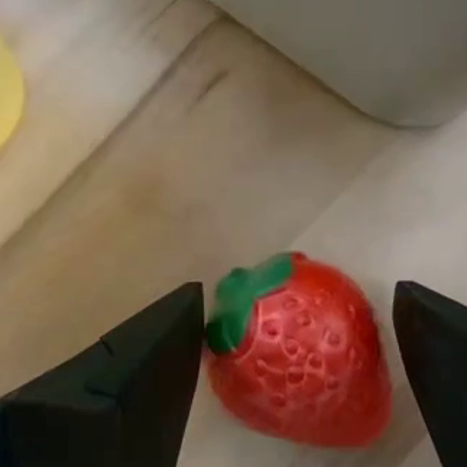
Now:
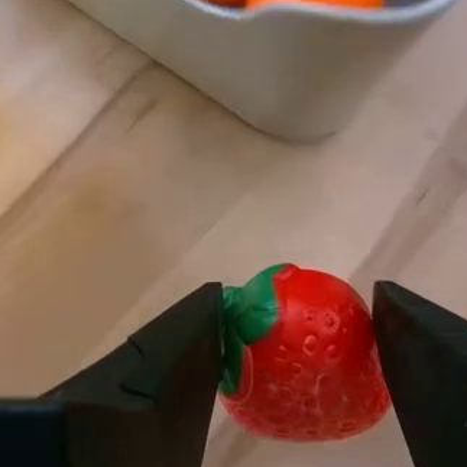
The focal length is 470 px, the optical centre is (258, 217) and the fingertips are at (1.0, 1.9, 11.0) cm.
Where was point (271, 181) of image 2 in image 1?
[374, 176]
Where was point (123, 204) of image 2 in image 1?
[183, 201]
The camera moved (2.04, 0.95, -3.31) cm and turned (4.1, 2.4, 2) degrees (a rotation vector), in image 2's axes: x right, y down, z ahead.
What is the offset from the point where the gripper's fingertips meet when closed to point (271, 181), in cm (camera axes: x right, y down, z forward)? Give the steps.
Same point in image 1: (374, 176)
Lens distortion: small
With the camera's turn undone = (374, 176) rotated by (-4.1, -2.4, -2) degrees = (352, 206)
Disparity in x = 352 - 271 = 81 px
Pixels from centre = 352 - 258 = 94 px
Depth = (focal length * move right - pixels from centre * move ahead) / disparity = (470 * 2.04 - 94 * (-3.31)) / 81 = (958.8 - (-311.14)) / 81 = 1269.94 / 81 = 15.7 cm
Right of the camera = (x - centre x) * depth / focal length = (271 - 258) * 15.7 / 470 = 0.4 cm
Down from the camera = (y - centre y) * depth / focal length = (181 - 217) * 15.7 / 470 = -1.2 cm
From the fingertips = (right, down, depth) - fingertips = (0.4, -1.2, 15.7) - (1.0, 1.9, 11.0) = (-0.6, -3.1, 4.7) cm
Is that point where the fingertips would close? no
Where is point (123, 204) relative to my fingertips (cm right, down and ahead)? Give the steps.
Same point in image 1: (183, 201)
Lens distortion: small
With the camera's turn undone = (183, 201) rotated by (-4.1, -2.4, -2) degrees = (163, 238)
Disparity in x = 163 - 123 = 40 px
Pixels from centre = 163 - 258 = -95 px
Depth = (focal length * move right - pixels from centre * move ahead) / disparity = (470 * 2.04 - (-95) * (-3.31)) / 40 = (958.8 - 314.45) / 40 = 644.35 / 40 = 16.1 cm
Right of the camera = (x - centre x) * depth / focal length = (123 - 258) * 16.1 / 470 = -4.6 cm
Down from the camera = (y - centre y) * depth / focal length = (204 - 217) * 16.1 / 470 = -0.4 cm
From the fingertips = (right, down, depth) - fingertips = (-4.6, -0.4, 16.1) - (1.0, 1.9, 11.0) = (-5.6, -2.3, 5.1) cm
Is that point where the fingertips would close? no
